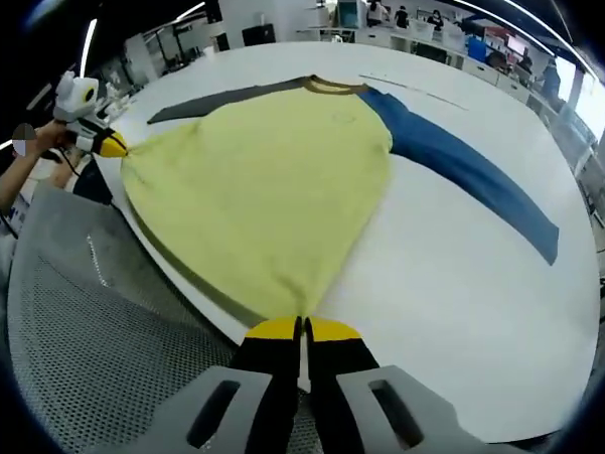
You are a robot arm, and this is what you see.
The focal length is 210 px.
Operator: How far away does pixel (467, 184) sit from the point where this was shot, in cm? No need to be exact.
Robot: It's roughly 21 centimetres from the lens.
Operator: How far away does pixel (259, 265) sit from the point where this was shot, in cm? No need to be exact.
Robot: It's roughly 17 centimetres from the lens.
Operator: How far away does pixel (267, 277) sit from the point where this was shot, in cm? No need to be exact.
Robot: It's roughly 16 centimetres from the lens.
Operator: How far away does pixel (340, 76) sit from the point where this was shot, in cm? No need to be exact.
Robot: It's roughly 43 centimetres from the lens.
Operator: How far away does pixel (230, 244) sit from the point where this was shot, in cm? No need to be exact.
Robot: It's roughly 18 centimetres from the lens.
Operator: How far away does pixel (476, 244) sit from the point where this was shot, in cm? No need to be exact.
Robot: It's roughly 17 centimetres from the lens.
